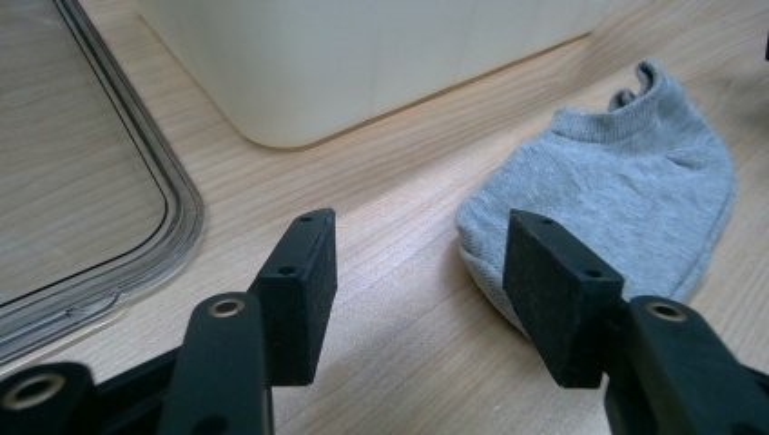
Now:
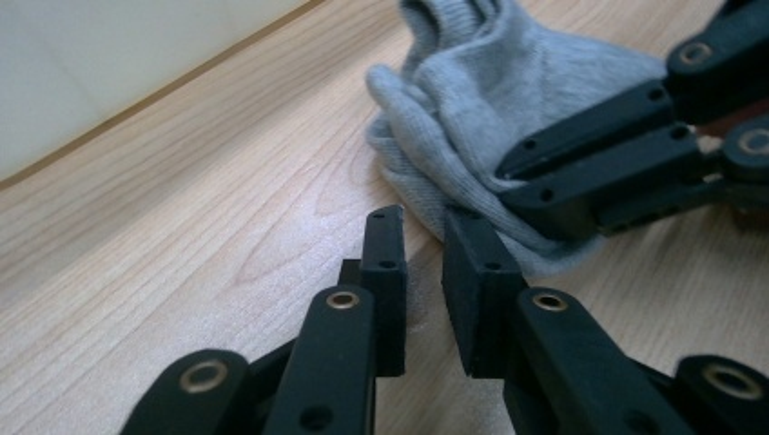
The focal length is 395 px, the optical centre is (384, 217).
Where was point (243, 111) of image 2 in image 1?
[459, 133]
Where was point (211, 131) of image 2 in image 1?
[438, 142]
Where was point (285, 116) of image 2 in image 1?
[490, 143]
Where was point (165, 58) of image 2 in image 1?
[416, 86]
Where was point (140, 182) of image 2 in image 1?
[393, 165]
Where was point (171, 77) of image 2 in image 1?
[410, 99]
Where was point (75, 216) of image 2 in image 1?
[352, 178]
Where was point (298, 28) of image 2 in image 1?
[488, 84]
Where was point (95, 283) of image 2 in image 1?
[375, 223]
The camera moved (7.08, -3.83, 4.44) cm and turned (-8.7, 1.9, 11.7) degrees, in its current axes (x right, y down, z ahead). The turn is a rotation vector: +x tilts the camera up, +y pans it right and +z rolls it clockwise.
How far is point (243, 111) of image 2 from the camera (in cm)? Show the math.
Same point in image 1: (459, 133)
Lens distortion: small
Without the rotation = (459, 133) rotated by (8.7, -1.9, -11.7) degrees = (423, 56)
Disparity in x = 423 − 243 = 180 px
Pixels from centre = 423 − 384 = 39 px
Depth = (focal length × move right − pixels from centre × move ahead) ÷ disparity = (395 × 7.08 − 39 × 4.44) ÷ 180 = (2796.6 − 173.16) ÷ 180 = 2623.44 ÷ 180 = 14.6 cm
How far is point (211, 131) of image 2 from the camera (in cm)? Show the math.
Same point in image 1: (438, 142)
Lens distortion: small
Without the rotation = (438, 142) rotated by (8.7, -1.9, -11.7) degrees = (404, 70)
Disparity in x = 404 − 211 = 193 px
Pixels from centre = 404 − 384 = 20 px
Depth = (focal length × move right − pixels from centre × move ahead) ÷ disparity = (395 × 7.08 − 20 × 4.44) ÷ 193 = (2796.6 − 88.8) ÷ 193 = 2707.8 ÷ 193 = 14.0 cm
